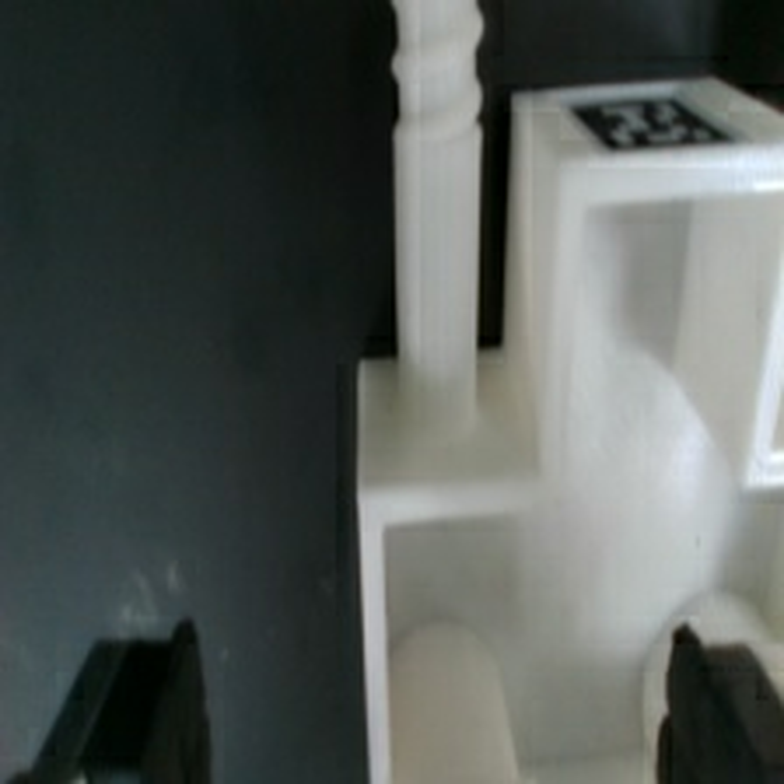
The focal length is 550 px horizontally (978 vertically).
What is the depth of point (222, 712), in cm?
14.1
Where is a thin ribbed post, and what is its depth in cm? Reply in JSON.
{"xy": [432, 176], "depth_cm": 8.7}
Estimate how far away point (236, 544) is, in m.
0.13
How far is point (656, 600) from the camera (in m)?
0.14
